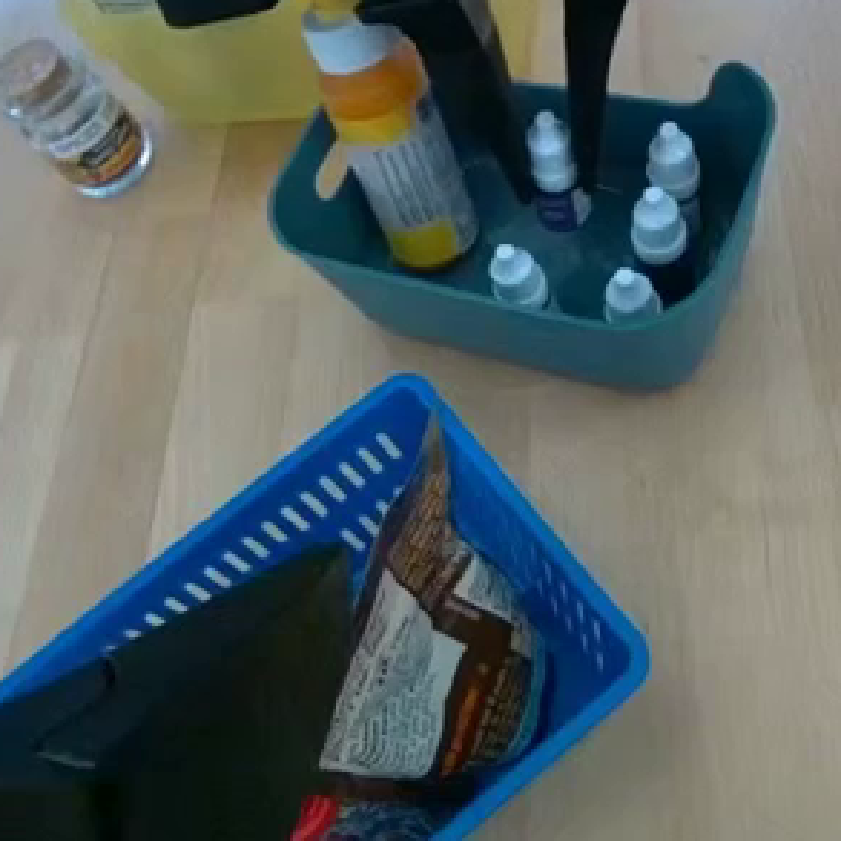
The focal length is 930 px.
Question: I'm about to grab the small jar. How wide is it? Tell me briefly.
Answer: I'd say 0.040 m.

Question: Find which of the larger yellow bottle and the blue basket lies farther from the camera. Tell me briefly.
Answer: The larger yellow bottle is further.

